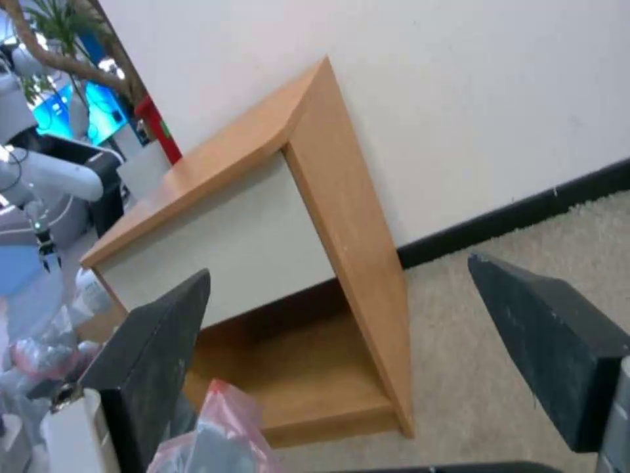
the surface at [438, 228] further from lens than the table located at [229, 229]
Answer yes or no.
Yes
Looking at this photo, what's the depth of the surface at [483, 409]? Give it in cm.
Approx. 52.8 cm
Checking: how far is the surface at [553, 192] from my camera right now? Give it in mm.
Approx. 690 mm
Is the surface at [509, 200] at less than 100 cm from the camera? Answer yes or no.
Yes
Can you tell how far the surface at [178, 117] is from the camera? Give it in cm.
Approx. 74.9 cm
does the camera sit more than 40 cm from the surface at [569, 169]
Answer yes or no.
Yes
